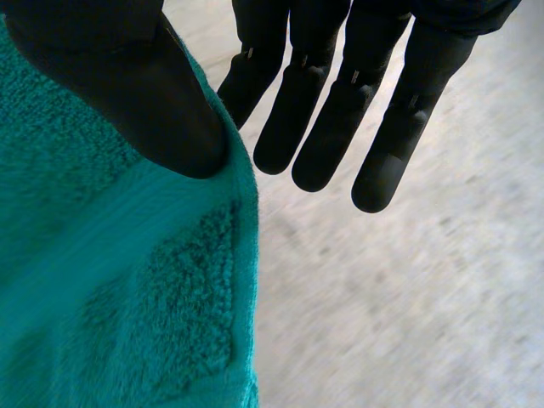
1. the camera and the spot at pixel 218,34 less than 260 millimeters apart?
no
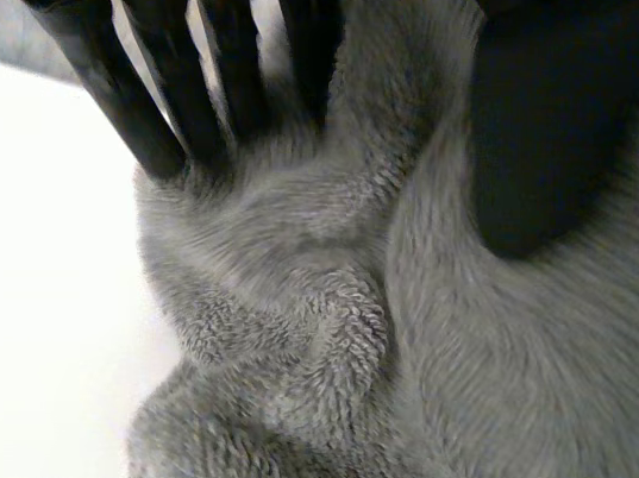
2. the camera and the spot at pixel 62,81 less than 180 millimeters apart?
no
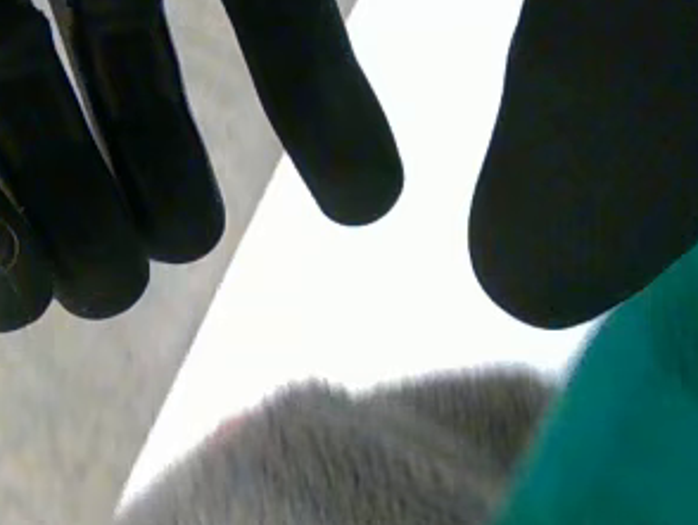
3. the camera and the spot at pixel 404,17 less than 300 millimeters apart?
no
